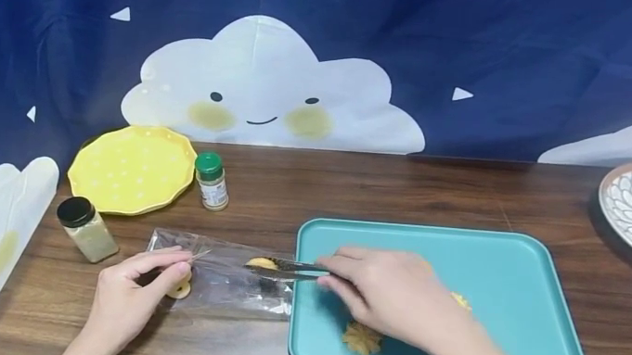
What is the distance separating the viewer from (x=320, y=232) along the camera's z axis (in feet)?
1.979

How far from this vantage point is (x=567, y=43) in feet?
1.729

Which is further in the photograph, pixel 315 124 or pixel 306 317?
pixel 315 124

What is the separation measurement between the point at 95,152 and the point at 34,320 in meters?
0.300

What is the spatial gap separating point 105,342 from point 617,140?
0.743 metres

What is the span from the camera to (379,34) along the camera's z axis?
53.5 cm

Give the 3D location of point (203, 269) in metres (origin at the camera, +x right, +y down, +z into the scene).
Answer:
(-0.147, 0.133, 0.558)

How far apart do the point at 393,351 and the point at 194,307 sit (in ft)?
0.773

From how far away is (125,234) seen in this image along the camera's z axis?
59.7 centimetres

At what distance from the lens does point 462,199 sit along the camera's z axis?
670 mm

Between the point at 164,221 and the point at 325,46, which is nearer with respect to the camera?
the point at 325,46

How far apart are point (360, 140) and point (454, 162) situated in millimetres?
152

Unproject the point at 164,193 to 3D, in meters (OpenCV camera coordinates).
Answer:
(-0.221, 0.026, 0.624)

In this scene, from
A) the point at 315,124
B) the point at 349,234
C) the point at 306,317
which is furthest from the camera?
the point at 315,124

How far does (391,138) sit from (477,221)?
17.3cm

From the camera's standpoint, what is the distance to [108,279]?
45.5 cm

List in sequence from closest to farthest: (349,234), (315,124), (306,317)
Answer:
(306,317), (349,234), (315,124)

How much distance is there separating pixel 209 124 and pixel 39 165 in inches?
10.23

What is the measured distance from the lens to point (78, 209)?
49.5 centimetres

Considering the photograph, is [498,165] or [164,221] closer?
[164,221]

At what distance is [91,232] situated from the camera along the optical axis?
0.516 m

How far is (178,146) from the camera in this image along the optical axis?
684 millimetres

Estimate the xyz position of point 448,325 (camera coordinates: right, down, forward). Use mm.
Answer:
(110, 139, 393)
